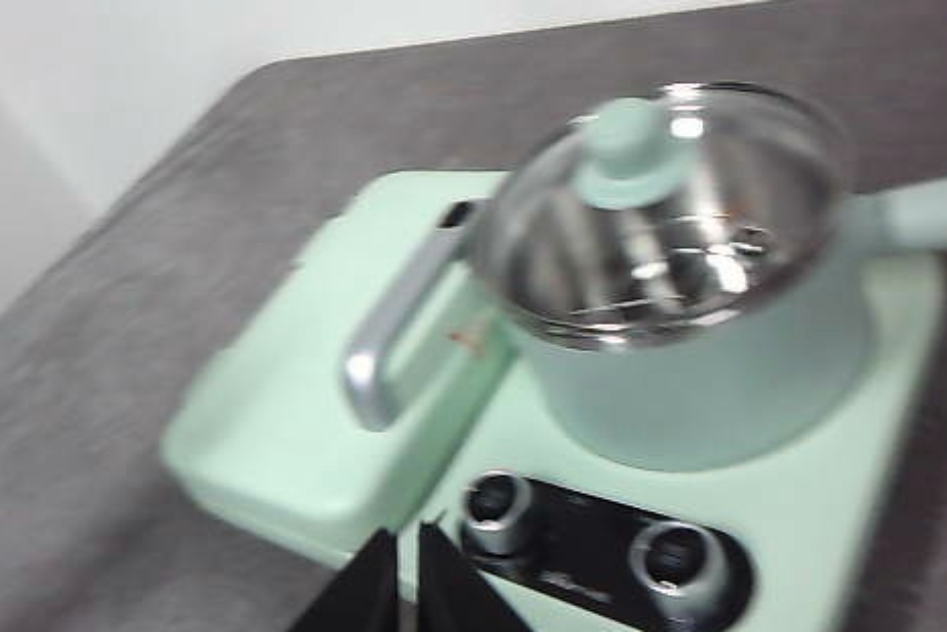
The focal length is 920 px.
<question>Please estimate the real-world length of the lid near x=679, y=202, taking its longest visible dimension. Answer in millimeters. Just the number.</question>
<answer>153</answer>
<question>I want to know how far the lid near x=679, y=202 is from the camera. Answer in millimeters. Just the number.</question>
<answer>378</answer>
